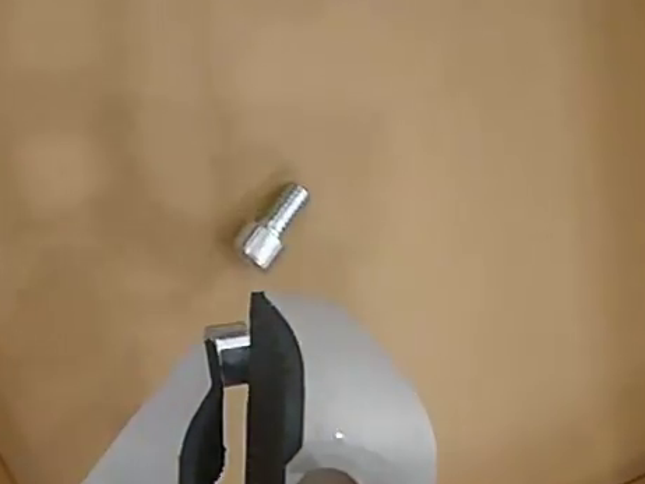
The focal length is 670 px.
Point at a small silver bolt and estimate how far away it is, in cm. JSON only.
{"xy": [258, 242], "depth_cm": 16.1}
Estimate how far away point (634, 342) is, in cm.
20.6
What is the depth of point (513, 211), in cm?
17.8
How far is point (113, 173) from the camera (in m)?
0.15
